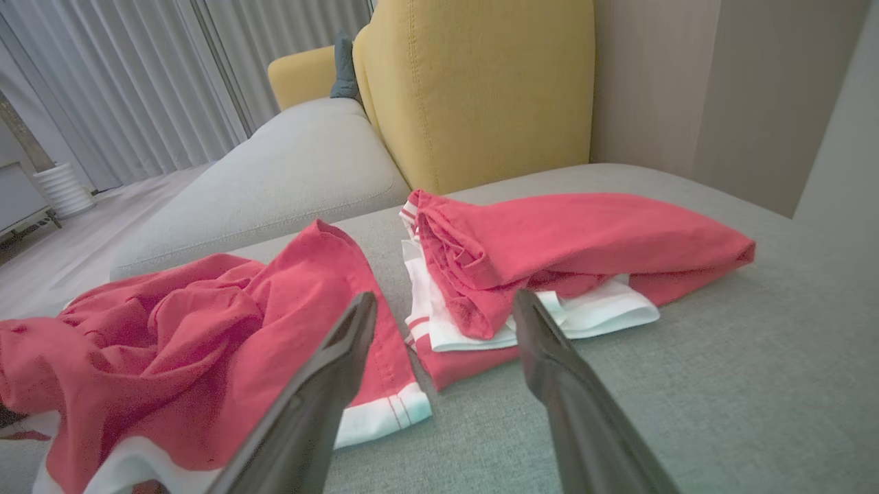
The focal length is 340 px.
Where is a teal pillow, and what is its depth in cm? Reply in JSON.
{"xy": [346, 90], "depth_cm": 212.3}
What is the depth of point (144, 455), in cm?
12.9
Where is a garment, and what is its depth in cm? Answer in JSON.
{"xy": [547, 242], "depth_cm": 20.0}
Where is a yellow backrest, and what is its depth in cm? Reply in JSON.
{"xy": [474, 67], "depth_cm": 47.3}
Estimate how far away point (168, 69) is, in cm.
286.8
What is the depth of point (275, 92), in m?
2.507
